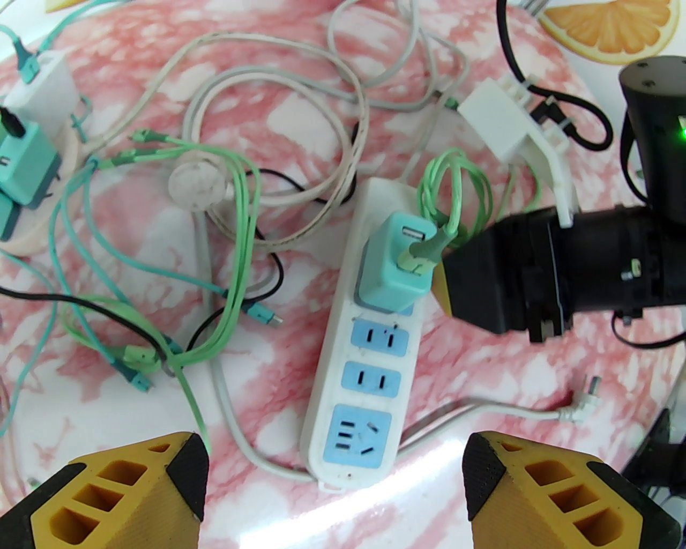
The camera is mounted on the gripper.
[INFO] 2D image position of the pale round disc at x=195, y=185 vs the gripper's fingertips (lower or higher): higher
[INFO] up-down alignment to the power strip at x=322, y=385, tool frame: 0.054 metres down
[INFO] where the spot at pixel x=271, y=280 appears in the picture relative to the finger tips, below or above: above
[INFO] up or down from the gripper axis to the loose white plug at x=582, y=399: down
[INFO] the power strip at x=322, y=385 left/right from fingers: 0.003 metres right
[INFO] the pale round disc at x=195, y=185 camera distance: 0.193 metres
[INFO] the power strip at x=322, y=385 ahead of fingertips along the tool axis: 0.078 metres
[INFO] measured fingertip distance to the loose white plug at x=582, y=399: 0.279 metres
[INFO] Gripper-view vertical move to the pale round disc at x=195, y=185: up
